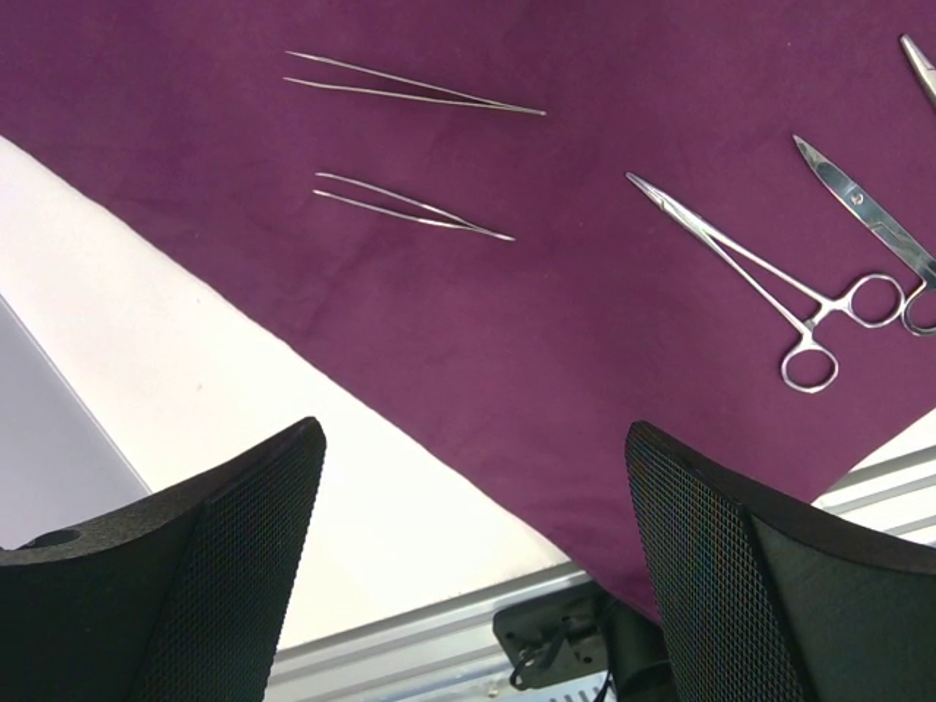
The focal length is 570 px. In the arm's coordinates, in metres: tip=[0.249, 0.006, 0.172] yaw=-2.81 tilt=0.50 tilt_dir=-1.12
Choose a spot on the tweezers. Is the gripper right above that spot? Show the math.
Tweezers: at (470, 101)
Spot straight below the gripper: (495, 284)
Gap right in the picture: about -0.014 m
Gap up in the picture: about 0.088 m
Picture right, in the arm's axes = (cos(yaw), sin(yaw)) = (cos(-2.81), sin(-2.81)) = (-0.946, -0.326)
Picture up, in the arm's axes = (-sin(yaw), cos(yaw)) = (0.326, -0.946)
Move = gap right * picture right + gap up * picture up = -0.014 * (-0.946, -0.326) + 0.088 * (0.326, -0.946) = (0.042, -0.079) m
Target = tip + move = (0.249, 0.006) + (0.042, -0.079) = (0.291, -0.073) m
Length of the move = sqrt(0.042^2 + (-0.079)^2) = 0.089 m
Lined up (within 0.02 m)? 0.089 >= 0.02, so no
